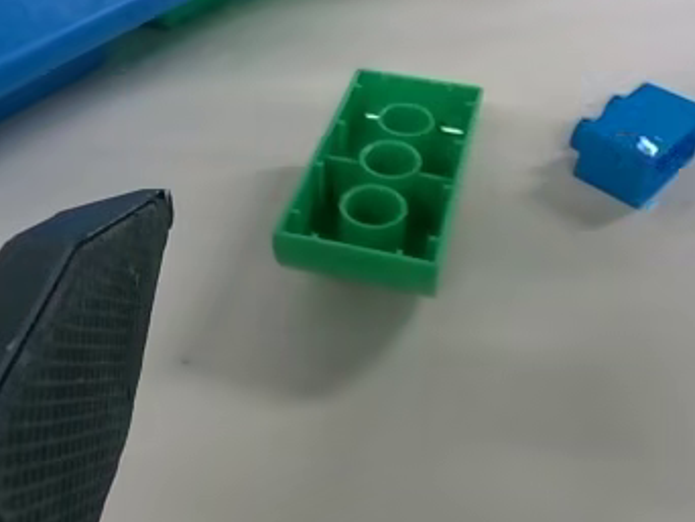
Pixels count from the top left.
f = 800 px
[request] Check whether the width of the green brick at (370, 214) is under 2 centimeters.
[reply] no
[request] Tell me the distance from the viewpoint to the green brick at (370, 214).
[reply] 15.9 centimeters
